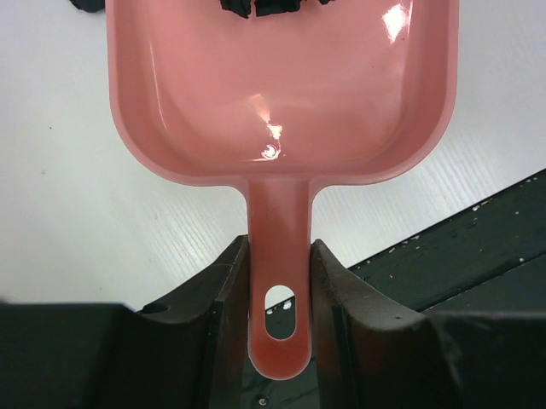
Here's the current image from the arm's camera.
Prompt: How far does the surface at x=367, y=214 lie from the point of view of this shot in centimetres?
Response: 29.1 centimeters

Prompt: hey which is further back, the surface at x=384, y=184 or the surface at x=419, y=78
Response: the surface at x=384, y=184

Prompt: Given the surface at x=407, y=142 and the surface at x=63, y=72, return the one closer to the camera.
Response: the surface at x=407, y=142

Prompt: Depth estimate for the surface at x=402, y=111, please. Give it in centimetres.
Response: 15.2 centimeters

Prompt: How far is the surface at x=136, y=27 from me, looking through this camera in centimetres?
Response: 15.2 centimeters

Prompt: Now find how far the surface at x=407, y=142 is from the surface at x=136, y=27. Give it in centimetres.
Response: 13.3 centimeters

Prompt: How far from the surface at x=63, y=72 is the surface at x=367, y=214 in centimetres?
Response: 30.3 centimeters

Prompt: how far the surface at x=402, y=111 from the surface at x=419, y=78
Give it in centimetres.
Response: 1.5 centimeters

